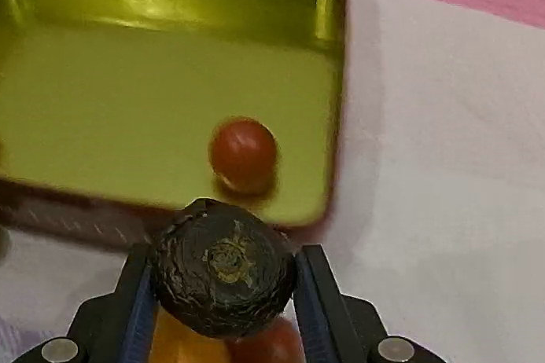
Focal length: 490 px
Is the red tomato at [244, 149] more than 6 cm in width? no
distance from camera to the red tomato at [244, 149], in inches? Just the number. 7.7
